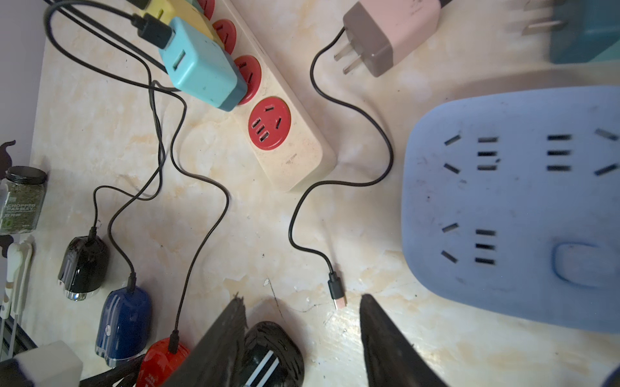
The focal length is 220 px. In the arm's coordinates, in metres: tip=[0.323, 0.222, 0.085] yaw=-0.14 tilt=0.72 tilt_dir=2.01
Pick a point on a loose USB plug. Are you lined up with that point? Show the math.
Loose USB plug: at (335, 287)
Spot straight below the gripper: (346, 271)
Error right in the picture ≈ -0.007 m
Error up in the picture ≈ -0.010 m
Picture right, in the arm's axes = (cos(yaw), sin(yaw)) = (cos(-0.14), sin(-0.14)) = (0.990, -0.140)
Picture up, in the arm's axes = (-sin(yaw), cos(yaw)) = (0.140, 0.990)
Move = error right × picture right + error up × picture up = -0.007 × (0.990, -0.140) + (-0.010) × (0.140, 0.990) = (-0.008, -0.009) m
Target = tip + move = (0.323, 0.222) + (-0.008, -0.009) = (0.315, 0.213) m
Length of the move = √((-0.008)² + (-0.009)²) = 0.012 m
Lined up (within 0.02 m)? 0.012 < 0.02, so yes
